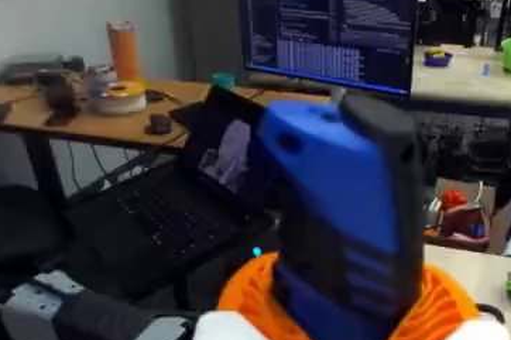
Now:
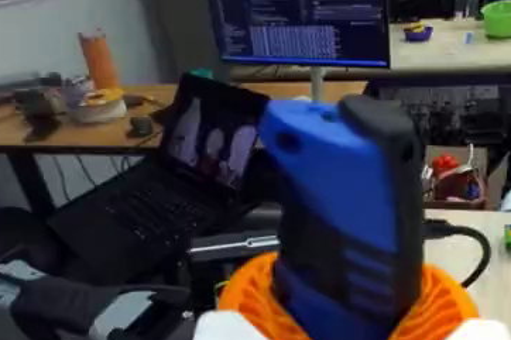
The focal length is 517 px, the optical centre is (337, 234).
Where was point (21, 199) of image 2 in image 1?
[31, 180]
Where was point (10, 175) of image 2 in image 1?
[23, 156]
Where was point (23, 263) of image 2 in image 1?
[63, 274]
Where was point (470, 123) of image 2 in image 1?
[477, 150]
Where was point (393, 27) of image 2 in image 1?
[413, 49]
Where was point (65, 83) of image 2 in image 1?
[88, 71]
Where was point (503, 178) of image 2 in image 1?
[508, 222]
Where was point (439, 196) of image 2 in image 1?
[445, 232]
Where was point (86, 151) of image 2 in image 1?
[103, 142]
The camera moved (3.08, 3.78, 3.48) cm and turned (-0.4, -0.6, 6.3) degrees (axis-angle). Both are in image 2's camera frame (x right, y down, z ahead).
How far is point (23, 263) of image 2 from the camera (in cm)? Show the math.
Match in image 1: (63, 274)
Lens distortion: small
Without the rotation = (63, 274) rotated by (0.4, 0.6, -6.3) degrees = (76, 300)
Disparity in x = 76 − 23 = 53 px
Pixels from centre = 76 − 337 = -261 px
Depth = (focal length × move right − pixels from centre × move ahead) / disparity = (517 × 3.08 − (-261) × 3.48) / 53 = (1592.36 − (-908.28)) / 53 = 2500.64 / 53 = 47.2 cm
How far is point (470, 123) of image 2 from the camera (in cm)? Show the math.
Match in image 1: (477, 150)
Lens distortion: small
Without the rotation = (477, 150) rotated by (0.4, 0.6, -6.3) degrees = (473, 131)
Disparity in y = 131 − 123 = 8 px, too small to triangulate
Depth by eye ≈ 273.1 cm
